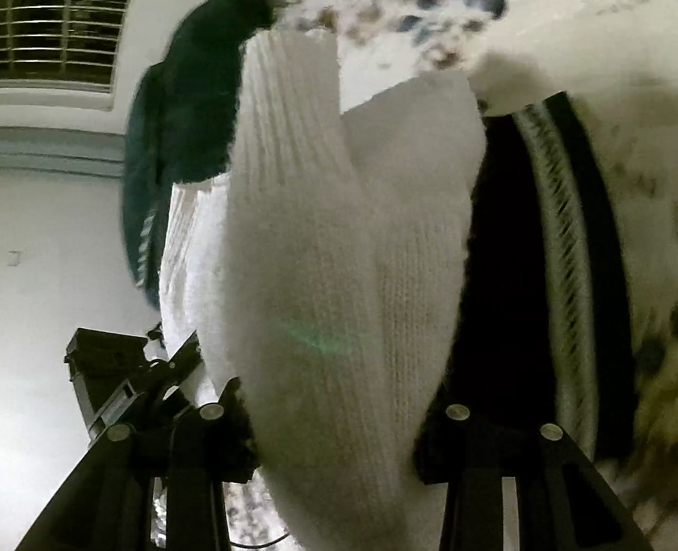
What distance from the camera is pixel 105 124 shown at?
1.343m

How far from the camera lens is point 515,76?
16.7 cm

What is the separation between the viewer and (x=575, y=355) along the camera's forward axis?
0.420 ft

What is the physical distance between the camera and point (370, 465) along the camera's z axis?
0.077 metres

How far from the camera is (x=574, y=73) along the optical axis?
0.133 meters

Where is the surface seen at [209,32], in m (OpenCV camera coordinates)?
(-0.247, -0.470, 0.457)

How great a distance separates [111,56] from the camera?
42.34 inches

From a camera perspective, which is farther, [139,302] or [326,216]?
[139,302]

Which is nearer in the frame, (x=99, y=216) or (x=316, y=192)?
(x=316, y=192)

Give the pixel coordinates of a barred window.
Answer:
[43,31]

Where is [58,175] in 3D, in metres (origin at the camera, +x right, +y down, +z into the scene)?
(-1.812, -0.637, 1.427)

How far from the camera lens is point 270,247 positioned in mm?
81

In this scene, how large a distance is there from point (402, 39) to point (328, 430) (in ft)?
1.086

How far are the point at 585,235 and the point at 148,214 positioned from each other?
0.638m

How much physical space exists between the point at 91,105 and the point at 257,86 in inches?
77.96

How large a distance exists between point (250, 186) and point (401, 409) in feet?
0.244

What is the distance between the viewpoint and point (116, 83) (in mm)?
1070

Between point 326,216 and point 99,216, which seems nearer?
point 326,216
